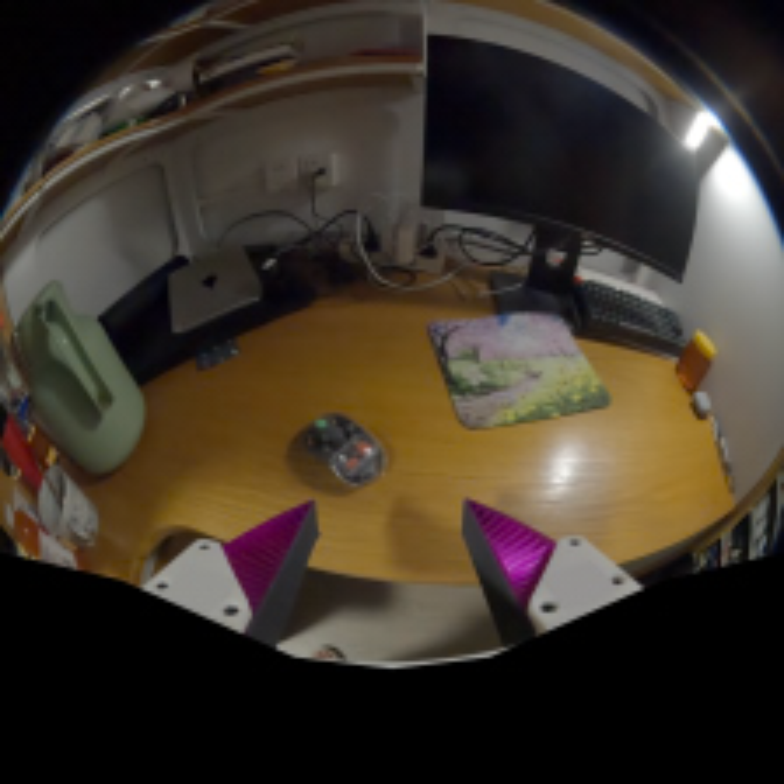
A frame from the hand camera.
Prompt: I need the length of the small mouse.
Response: ~0.09 metres.

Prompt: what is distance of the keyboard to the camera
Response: ~0.47 metres.

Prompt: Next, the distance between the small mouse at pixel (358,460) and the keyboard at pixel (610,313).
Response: ~0.53 metres.

